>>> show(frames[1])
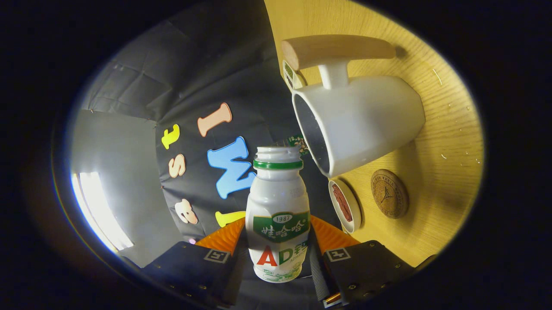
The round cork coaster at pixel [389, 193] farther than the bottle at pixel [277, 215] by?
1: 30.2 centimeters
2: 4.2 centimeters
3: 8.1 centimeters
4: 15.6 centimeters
3
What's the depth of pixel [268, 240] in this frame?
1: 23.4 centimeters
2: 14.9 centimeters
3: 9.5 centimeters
3
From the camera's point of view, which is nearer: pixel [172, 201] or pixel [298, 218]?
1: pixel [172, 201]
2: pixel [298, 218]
2
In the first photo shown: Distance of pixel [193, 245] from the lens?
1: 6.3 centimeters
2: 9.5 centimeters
1
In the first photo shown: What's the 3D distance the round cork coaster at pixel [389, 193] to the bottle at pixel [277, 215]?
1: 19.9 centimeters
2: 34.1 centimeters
1
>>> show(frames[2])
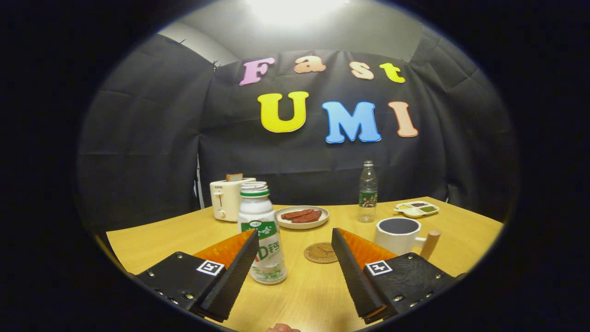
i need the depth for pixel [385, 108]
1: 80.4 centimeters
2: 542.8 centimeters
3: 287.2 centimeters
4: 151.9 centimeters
1
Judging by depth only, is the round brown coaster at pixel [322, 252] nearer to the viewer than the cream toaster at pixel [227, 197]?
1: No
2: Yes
2
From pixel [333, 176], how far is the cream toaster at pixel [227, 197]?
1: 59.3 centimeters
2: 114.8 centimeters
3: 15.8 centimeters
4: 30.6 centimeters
1
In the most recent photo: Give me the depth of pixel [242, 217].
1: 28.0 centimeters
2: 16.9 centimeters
2
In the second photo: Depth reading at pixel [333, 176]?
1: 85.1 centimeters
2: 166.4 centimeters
1
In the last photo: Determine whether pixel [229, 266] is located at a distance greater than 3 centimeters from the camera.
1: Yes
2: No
1
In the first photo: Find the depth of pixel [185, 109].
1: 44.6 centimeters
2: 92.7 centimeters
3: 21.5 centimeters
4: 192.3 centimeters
2
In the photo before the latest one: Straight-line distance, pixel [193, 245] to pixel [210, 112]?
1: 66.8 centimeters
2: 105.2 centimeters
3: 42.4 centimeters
2
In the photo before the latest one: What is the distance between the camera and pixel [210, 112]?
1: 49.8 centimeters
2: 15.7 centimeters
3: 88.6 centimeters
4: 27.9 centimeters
3
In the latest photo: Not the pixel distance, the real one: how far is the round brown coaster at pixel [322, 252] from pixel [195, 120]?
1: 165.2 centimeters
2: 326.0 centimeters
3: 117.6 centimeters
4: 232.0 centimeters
3
